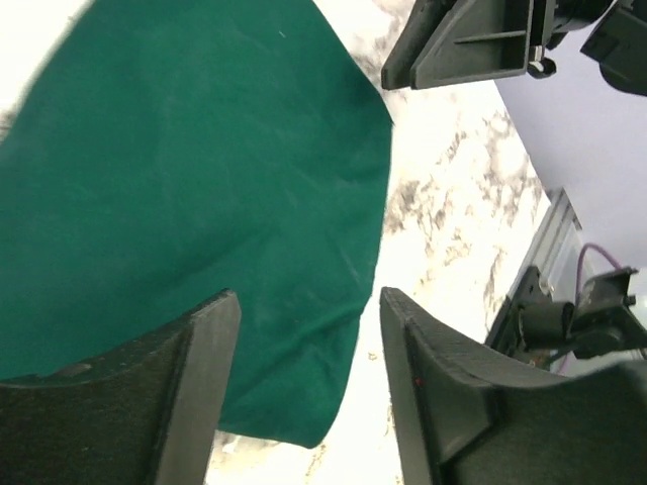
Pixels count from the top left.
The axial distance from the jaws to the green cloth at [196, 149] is 0.098m.
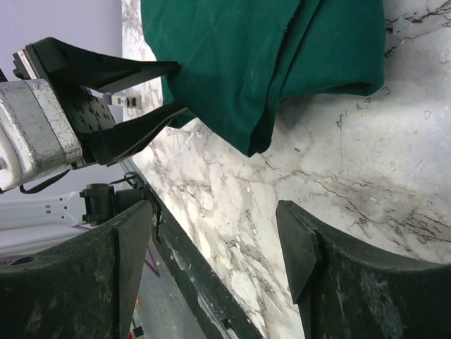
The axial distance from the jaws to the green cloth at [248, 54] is 0.093m.
